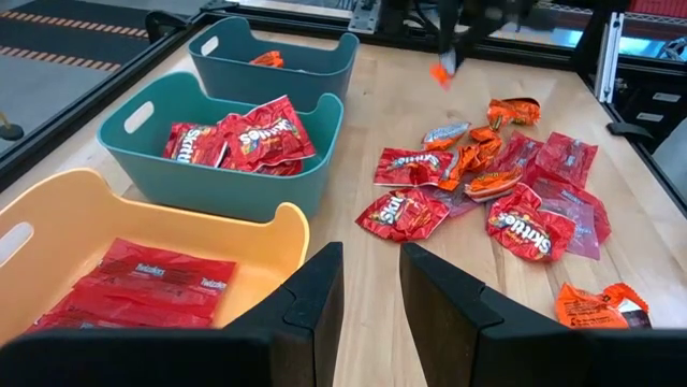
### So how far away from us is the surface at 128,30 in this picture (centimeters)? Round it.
243 cm

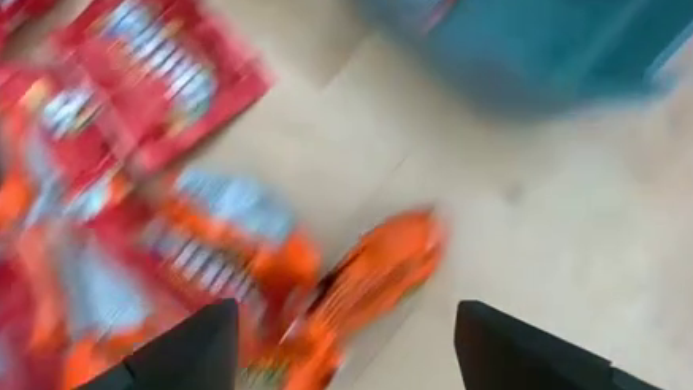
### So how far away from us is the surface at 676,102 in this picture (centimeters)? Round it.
23 cm

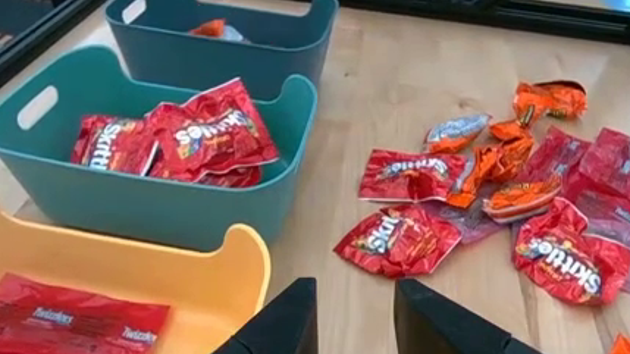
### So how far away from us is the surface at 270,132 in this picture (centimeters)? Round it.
40 cm

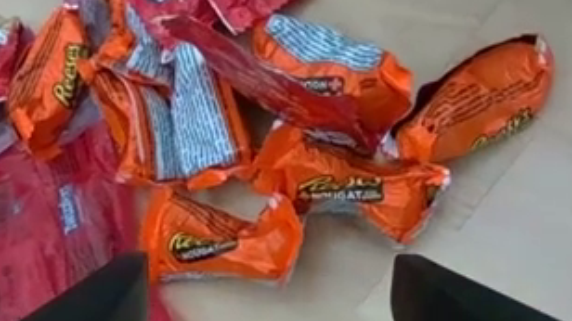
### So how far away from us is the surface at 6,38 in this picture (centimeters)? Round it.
30 cm

